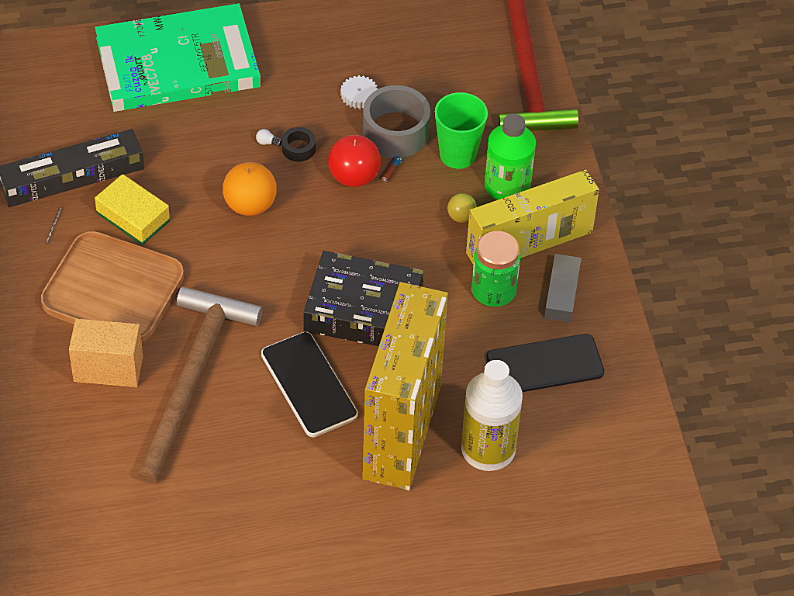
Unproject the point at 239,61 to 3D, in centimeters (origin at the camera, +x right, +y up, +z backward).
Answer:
(-22.3, 33.6, -327.6)

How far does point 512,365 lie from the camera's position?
9.819 ft

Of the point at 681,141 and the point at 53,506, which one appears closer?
the point at 53,506

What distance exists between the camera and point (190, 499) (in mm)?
2869

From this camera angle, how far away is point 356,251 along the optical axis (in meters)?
3.108

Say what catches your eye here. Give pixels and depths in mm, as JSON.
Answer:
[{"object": "phone", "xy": [309, 384], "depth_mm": 2967}, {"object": "box", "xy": [539, 214], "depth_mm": 3046}]

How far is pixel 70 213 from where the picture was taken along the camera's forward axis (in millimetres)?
3134

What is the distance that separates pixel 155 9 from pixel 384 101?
127.6 centimetres

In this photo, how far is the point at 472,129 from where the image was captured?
3.124 m

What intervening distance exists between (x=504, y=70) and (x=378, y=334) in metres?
0.522

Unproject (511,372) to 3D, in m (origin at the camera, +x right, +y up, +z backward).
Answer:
(0.148, -0.097, -2.986)

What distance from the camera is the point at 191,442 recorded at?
2.919m

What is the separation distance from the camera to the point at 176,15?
3326 mm

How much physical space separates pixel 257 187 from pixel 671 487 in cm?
68.5

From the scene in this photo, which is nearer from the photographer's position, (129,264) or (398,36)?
(129,264)

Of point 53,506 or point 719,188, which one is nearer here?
point 53,506

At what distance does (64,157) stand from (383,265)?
472 millimetres

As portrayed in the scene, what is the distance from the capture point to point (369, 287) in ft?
9.902
